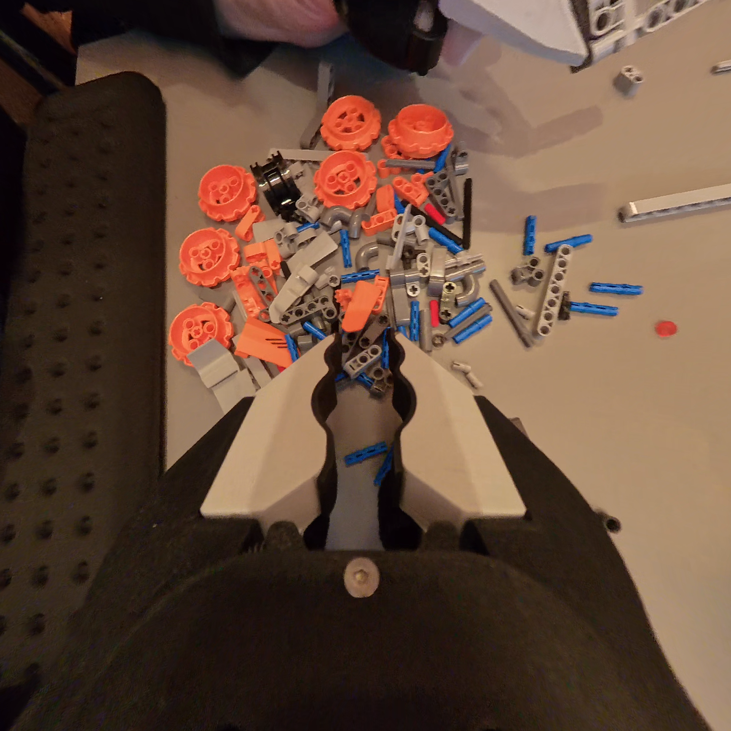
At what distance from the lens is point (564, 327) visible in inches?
6.71

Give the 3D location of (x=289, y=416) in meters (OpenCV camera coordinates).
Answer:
(-0.021, 0.014, 0.086)

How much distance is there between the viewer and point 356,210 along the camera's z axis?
0.617 feet

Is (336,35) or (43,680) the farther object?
(336,35)

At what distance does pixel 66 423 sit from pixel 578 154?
13.41 inches

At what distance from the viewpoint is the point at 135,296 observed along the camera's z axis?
18.9 cm

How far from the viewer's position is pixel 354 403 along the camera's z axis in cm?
17.6

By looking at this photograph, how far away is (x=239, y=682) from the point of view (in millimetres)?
39

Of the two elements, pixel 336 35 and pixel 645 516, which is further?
pixel 336 35

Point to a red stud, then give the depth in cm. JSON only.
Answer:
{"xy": [665, 329], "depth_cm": 16.1}

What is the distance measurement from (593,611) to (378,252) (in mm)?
178

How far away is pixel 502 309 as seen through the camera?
0.177m

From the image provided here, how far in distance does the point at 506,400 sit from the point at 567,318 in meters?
0.055

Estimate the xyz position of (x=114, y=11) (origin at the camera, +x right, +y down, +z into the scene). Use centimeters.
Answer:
(-18.5, -26.2, 22.6)

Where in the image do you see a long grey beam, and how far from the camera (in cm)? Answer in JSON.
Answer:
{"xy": [680, 206], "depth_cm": 16.8}

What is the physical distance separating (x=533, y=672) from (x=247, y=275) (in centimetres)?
19.7

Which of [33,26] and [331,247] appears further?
[33,26]

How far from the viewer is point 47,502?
164 mm

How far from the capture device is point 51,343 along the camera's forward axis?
0.600 feet
